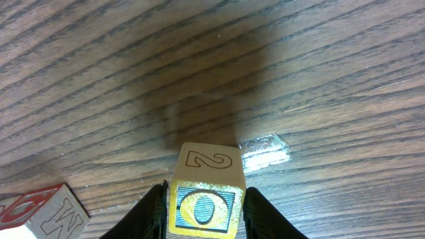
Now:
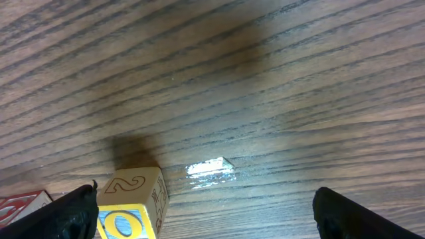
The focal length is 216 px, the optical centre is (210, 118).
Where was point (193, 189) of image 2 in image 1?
hidden
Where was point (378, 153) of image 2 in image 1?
out of view
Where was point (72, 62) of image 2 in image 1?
[98, 21]
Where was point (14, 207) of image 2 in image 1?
[33, 202]
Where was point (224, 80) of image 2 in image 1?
[281, 34]
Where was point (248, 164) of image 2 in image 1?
[305, 141]
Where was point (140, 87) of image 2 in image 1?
[179, 49]
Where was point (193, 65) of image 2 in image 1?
[244, 17]
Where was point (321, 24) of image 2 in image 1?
out of view
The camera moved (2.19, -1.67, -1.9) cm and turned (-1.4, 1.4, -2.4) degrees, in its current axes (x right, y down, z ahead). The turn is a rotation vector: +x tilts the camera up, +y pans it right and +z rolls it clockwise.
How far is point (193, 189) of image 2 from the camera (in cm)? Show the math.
In image 1: hidden, so can't triangulate
Estimated depth ≈ 13.8 cm
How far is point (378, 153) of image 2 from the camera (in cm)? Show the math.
In image 1: out of view, so can't triangulate
Estimated depth ≈ 12.2 cm
